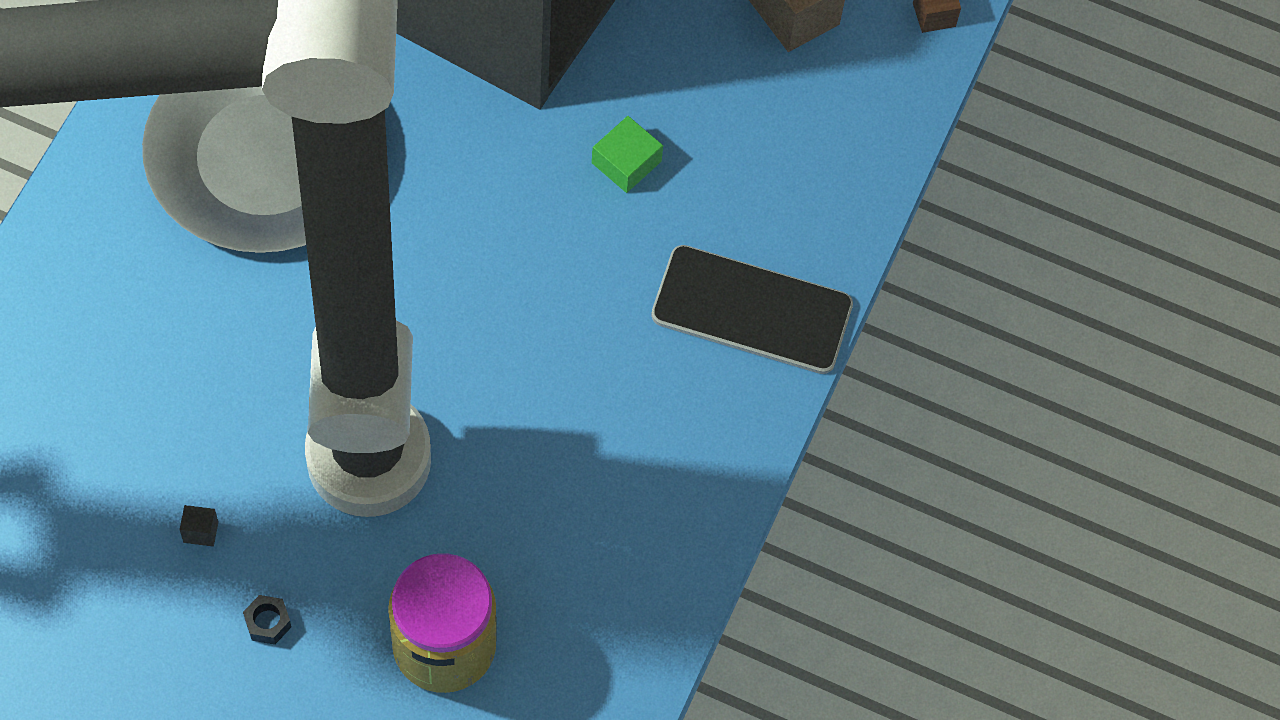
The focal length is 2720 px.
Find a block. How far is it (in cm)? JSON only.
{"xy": [627, 154], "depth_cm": 226.2}
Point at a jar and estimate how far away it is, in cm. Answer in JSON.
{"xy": [443, 623], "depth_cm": 200.2}
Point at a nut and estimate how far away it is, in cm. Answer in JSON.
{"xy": [261, 607], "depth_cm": 210.2}
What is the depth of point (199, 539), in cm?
212.1
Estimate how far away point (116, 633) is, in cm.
209.9
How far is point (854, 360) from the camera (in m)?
3.099
